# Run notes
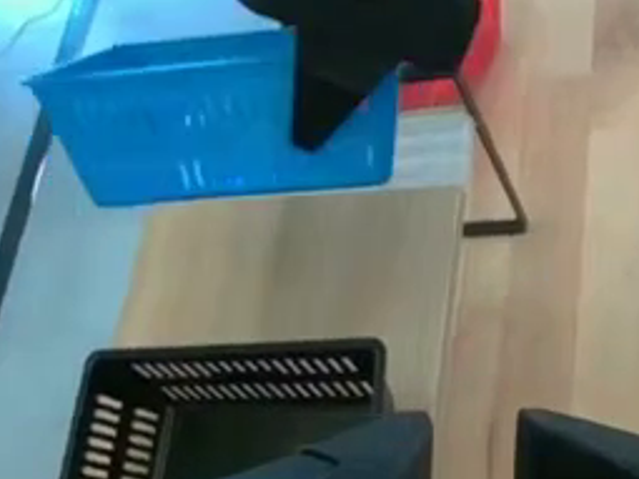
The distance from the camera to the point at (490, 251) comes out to 22 in.
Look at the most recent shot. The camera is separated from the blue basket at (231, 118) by 14 in.
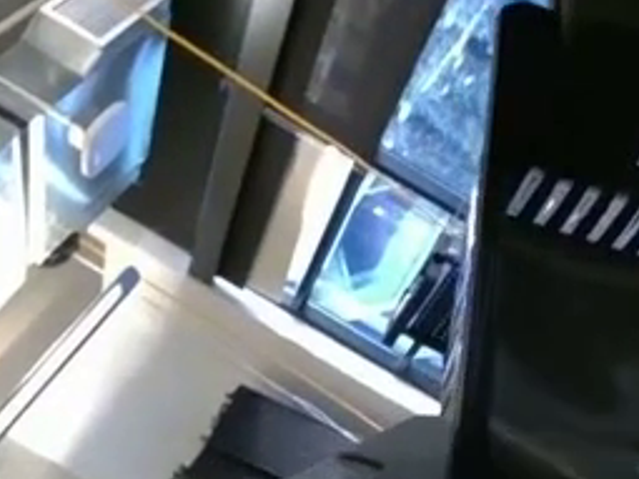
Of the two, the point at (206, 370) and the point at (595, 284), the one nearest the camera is the point at (595, 284).
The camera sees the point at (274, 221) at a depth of 143 in.
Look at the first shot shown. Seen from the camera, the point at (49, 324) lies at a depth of 67 in.
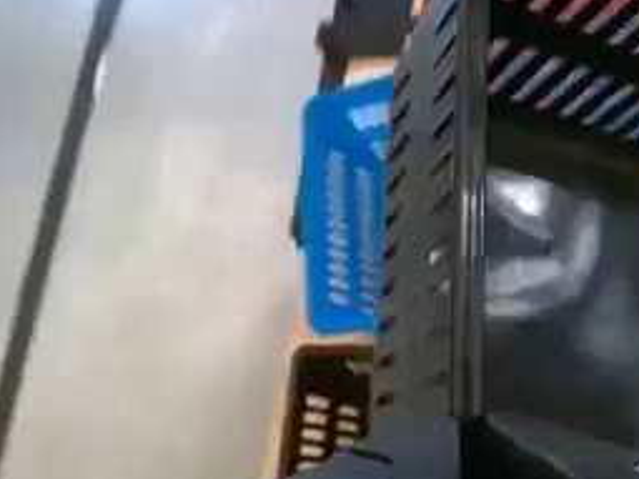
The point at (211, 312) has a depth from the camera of 60 in.
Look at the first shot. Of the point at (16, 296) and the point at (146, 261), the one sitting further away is the point at (16, 296).
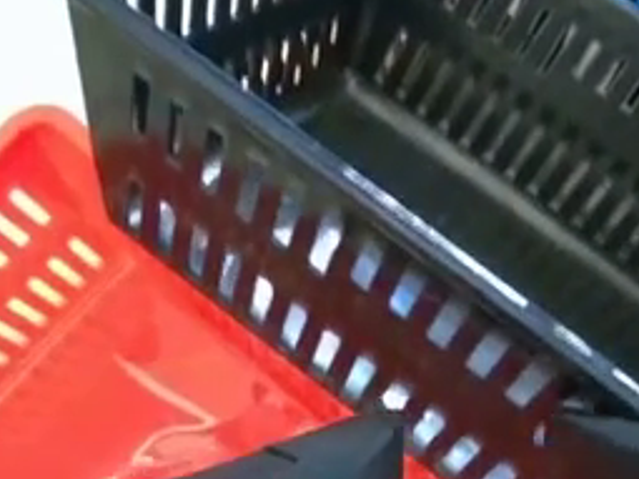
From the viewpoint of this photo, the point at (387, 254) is 5 in away.
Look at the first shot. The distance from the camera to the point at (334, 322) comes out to 17 in.
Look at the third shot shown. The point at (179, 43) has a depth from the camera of 71 in.
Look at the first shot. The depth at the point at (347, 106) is 13 in.
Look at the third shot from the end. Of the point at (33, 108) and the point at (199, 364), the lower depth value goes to the point at (33, 108).
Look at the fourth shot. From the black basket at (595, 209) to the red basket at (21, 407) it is 7 in.
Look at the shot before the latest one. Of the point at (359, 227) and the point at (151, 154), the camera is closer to the point at (359, 227).
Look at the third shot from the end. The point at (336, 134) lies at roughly 134 in from the camera.
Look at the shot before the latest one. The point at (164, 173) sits 67 in from the camera.
